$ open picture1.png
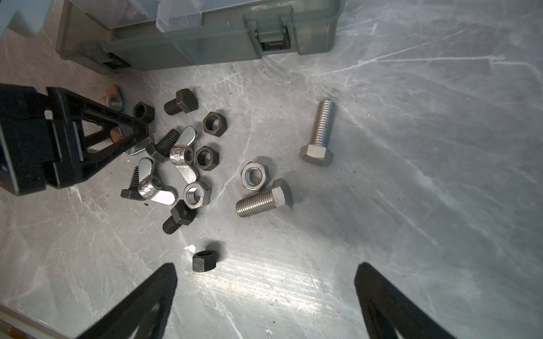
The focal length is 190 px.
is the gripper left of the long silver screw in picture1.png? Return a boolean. True
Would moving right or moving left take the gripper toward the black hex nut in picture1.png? Left
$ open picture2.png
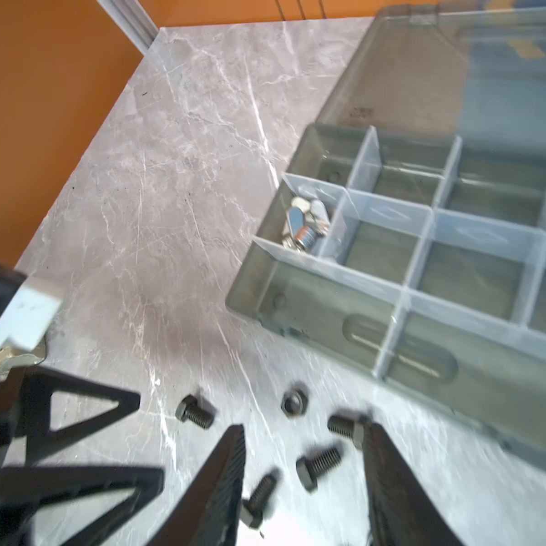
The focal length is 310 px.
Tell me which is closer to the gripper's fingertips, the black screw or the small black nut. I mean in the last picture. The small black nut
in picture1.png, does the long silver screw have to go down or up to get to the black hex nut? Down
